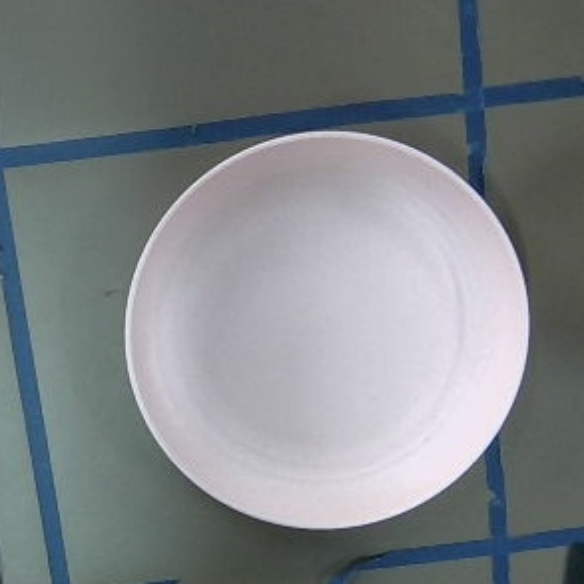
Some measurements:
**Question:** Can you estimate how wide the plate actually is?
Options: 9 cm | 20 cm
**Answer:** 20 cm

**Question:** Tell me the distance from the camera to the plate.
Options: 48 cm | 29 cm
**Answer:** 48 cm

